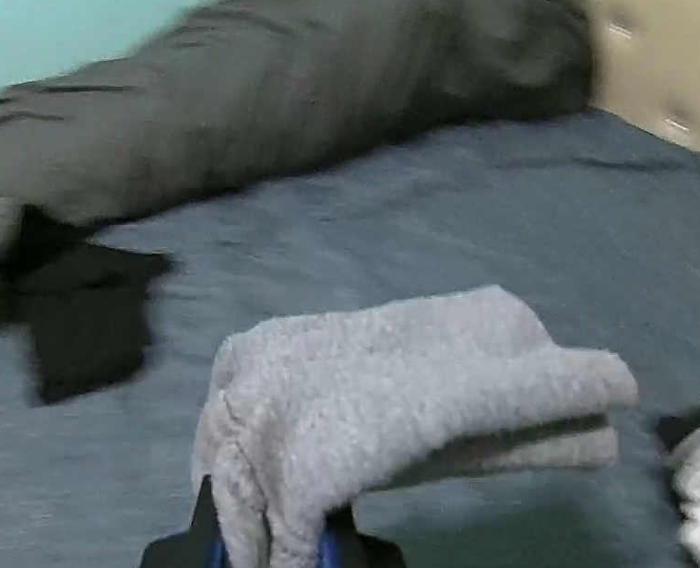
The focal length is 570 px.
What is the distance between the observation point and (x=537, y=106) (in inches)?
26.14

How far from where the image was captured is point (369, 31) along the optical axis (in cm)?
62.9

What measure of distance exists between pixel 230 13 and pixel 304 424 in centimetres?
77.2

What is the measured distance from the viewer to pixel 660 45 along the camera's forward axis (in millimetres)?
532

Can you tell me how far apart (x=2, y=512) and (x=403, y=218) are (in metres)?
0.43

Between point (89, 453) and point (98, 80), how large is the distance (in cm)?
55.2

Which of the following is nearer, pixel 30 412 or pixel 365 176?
pixel 30 412

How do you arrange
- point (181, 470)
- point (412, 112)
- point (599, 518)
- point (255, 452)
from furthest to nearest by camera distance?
point (412, 112), point (181, 470), point (599, 518), point (255, 452)

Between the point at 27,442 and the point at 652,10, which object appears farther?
the point at 652,10

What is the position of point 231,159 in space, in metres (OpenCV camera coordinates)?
(-0.136, -0.148, 0.643)

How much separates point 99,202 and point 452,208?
40.3 cm

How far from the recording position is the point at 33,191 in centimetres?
60.1

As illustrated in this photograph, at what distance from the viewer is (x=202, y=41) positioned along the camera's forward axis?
687 mm

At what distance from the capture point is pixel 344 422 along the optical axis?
3.83 inches

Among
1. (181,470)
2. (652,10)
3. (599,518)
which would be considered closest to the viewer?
(599,518)

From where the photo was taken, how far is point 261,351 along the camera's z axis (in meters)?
0.11

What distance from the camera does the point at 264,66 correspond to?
64.0 cm

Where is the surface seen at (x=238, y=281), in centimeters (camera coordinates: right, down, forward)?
(-9.9, -0.3, 49.9)

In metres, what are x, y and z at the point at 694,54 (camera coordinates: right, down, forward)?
(0.372, -0.249, 0.486)

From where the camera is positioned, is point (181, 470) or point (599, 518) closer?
point (599, 518)

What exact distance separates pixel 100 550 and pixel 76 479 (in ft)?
0.21

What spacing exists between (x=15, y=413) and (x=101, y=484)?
129mm

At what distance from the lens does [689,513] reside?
0.21 m
